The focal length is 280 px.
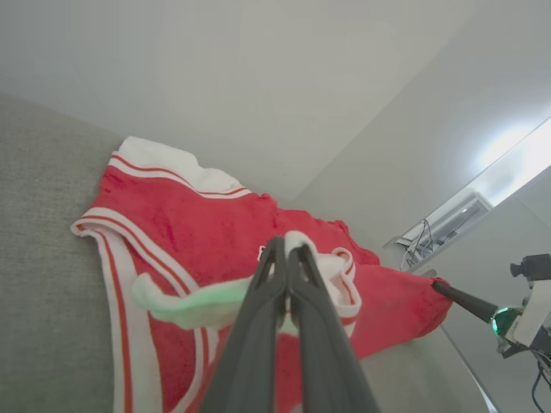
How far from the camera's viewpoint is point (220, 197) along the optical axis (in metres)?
0.329

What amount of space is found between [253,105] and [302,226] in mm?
287

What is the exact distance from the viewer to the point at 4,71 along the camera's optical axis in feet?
1.223

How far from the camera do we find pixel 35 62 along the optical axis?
379 millimetres

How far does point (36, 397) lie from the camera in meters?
0.125

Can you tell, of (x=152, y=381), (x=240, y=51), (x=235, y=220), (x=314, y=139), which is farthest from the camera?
(x=314, y=139)

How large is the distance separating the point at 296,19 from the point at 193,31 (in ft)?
0.557

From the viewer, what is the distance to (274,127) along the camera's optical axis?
2.000ft

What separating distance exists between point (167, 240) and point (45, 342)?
0.104m

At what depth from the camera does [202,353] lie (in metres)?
0.184

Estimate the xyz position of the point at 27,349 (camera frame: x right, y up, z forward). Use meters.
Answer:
(-0.117, -0.068, 0.134)

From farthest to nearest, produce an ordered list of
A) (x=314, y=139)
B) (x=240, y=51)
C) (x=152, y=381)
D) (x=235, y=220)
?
(x=314, y=139), (x=240, y=51), (x=235, y=220), (x=152, y=381)

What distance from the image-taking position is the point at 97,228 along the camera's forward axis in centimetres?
20.0

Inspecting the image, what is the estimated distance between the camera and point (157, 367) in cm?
16.4

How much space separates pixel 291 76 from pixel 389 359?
0.491m

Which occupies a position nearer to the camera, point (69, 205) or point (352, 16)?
point (69, 205)

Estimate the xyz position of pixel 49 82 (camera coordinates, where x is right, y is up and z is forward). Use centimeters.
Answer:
(-32.7, 17.9, 40.3)

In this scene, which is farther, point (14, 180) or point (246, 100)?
point (246, 100)

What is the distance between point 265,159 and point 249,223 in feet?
1.219

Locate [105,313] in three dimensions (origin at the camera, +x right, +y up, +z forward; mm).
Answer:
(-98, -62, 166)

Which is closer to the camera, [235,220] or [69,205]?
[69,205]

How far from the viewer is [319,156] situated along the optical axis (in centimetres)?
73.0

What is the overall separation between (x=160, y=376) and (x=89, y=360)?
0.038 meters
